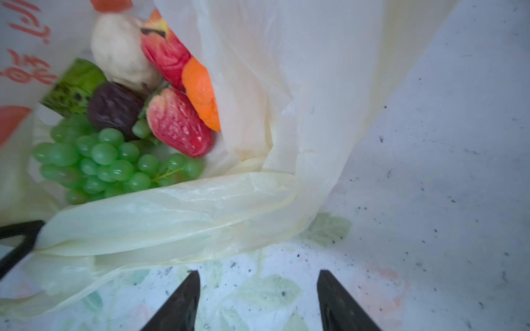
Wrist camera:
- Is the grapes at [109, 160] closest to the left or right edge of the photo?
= left
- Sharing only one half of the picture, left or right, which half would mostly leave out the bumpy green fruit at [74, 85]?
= right
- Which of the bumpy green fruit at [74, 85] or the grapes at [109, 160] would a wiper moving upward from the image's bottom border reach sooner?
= the grapes
